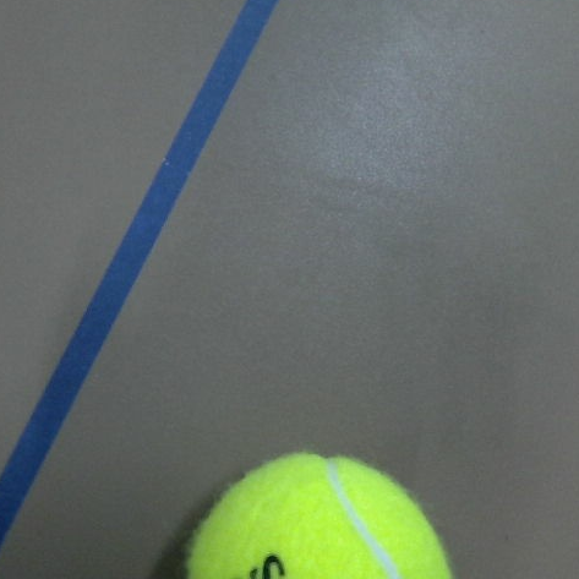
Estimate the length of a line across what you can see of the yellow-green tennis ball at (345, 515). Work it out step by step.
True size ≈ 5.6 cm
Endpoints: (208, 515), (424, 515)
Size in the image = 424 − 208 = 216 px
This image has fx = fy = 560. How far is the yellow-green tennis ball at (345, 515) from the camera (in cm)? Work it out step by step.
Depth = focal length × true size / size in the image = 560 × 5.6 / 216 = 14.5 cm
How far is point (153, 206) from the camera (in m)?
0.192
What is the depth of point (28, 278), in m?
0.186
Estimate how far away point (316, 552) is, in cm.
12.7
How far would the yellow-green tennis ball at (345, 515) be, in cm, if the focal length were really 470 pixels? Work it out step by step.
Depth = focal length × true size / size in the image = 470 × 5.6 / 216 = 12.2 cm
